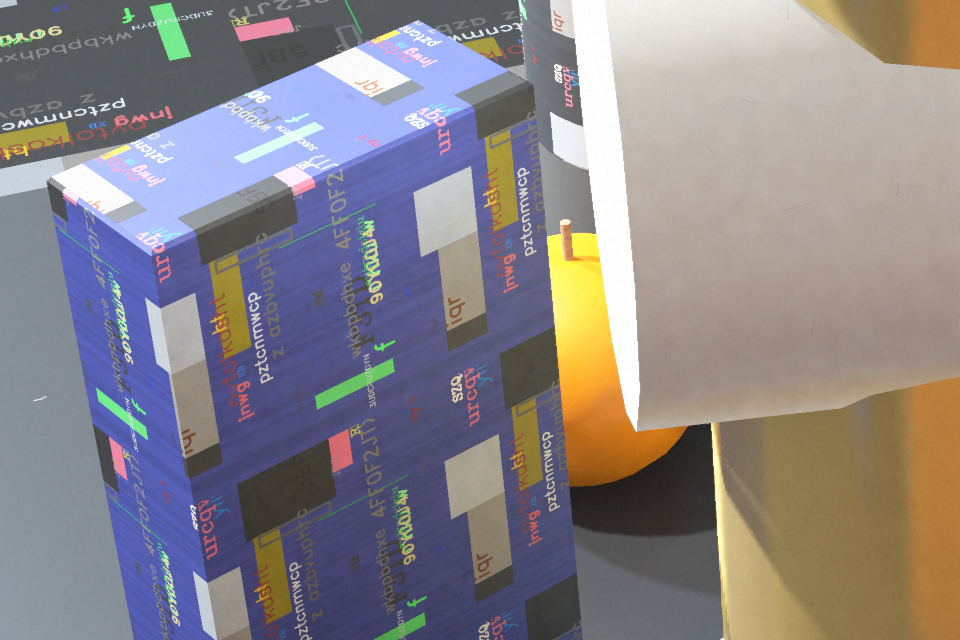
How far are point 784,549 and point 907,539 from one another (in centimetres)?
2.4

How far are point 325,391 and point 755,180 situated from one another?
137mm

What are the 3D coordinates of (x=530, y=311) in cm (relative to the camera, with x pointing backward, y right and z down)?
(-61.0, 1.0, -0.2)

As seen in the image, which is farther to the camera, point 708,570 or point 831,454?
point 708,570

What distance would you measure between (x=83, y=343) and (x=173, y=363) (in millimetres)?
36

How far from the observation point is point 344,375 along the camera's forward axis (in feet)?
1.92

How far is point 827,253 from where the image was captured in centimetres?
47.8

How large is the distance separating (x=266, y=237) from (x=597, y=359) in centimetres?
17.7

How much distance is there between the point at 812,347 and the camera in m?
0.49

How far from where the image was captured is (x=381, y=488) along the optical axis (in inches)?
23.79

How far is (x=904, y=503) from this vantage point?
522mm

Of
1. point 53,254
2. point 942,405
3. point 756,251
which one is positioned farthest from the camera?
point 53,254

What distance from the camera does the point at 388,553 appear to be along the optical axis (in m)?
0.61

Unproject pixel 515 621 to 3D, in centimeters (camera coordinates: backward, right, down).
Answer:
(-64.4, 0.7, 6.3)

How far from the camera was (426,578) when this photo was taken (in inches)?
24.50

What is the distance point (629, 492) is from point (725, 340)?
0.888ft

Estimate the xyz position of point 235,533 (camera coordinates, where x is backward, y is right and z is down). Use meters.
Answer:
(-0.585, -0.046, 0.040)

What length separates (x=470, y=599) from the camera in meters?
0.63

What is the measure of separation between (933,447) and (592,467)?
22.6cm

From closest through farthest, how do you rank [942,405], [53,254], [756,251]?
[756,251]
[942,405]
[53,254]

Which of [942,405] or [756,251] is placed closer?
[756,251]

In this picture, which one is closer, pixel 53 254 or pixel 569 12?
pixel 569 12

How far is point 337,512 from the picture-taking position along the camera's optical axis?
1.967ft
